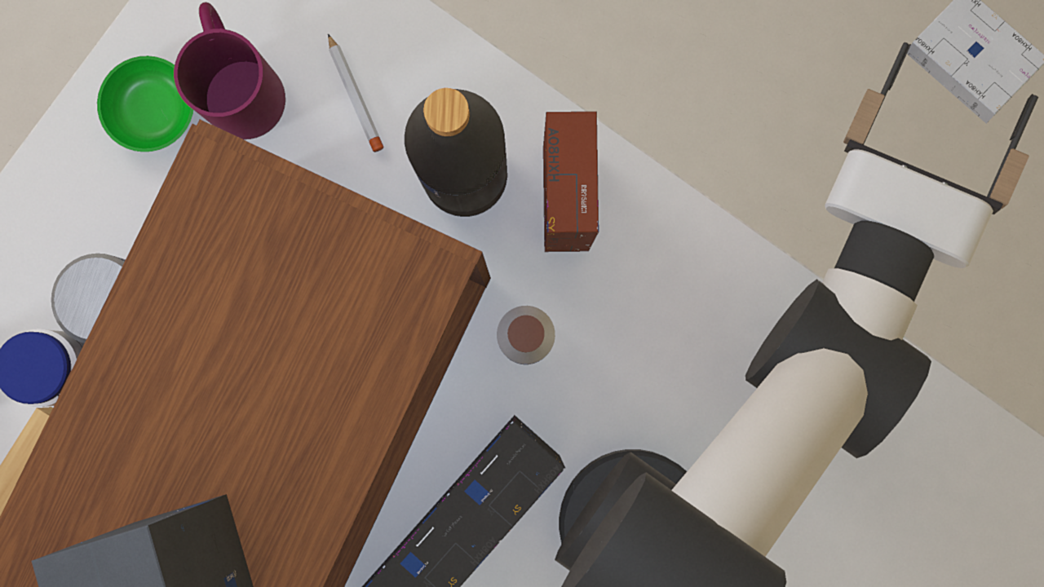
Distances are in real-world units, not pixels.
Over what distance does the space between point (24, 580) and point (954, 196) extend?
0.745 m

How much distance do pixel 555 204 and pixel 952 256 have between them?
0.315 metres

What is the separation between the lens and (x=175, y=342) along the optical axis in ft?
3.175

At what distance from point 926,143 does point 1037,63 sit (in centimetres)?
106.9

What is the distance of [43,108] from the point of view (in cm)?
216.1

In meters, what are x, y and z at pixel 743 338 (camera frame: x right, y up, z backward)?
(0.195, -0.040, -1.232)

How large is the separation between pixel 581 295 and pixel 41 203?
1.591ft

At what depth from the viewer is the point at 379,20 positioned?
1.249 meters

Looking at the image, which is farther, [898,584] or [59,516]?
[898,584]

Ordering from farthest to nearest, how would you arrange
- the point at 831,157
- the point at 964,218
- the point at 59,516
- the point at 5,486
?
the point at 831,157, the point at 5,486, the point at 964,218, the point at 59,516

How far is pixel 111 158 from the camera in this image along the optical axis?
1.242 meters

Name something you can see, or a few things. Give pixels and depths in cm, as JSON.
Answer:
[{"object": "bottle", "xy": [525, 334], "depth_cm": 113.1}, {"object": "jar", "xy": [37, 366], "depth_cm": 110.7}]

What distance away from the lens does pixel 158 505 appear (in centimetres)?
96.1

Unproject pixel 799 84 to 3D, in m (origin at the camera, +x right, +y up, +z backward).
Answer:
(0.428, 0.322, -2.162)

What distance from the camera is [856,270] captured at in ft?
3.582

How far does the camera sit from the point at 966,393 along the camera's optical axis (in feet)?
4.033

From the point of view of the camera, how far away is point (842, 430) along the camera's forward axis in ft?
3.345

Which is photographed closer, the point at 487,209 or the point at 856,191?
the point at 856,191
